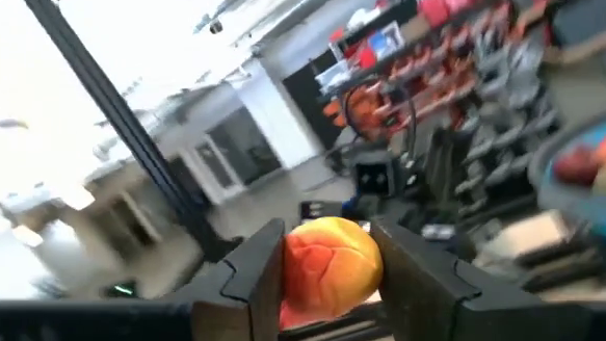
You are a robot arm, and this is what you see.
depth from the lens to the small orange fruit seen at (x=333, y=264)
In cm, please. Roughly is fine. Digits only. 9
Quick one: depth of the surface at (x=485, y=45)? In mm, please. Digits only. 1767
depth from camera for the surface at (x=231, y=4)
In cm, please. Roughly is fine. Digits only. 375
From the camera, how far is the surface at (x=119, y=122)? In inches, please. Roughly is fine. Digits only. 22
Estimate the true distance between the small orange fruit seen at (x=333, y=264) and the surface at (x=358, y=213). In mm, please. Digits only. 310
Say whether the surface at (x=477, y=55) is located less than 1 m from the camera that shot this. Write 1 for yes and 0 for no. 0
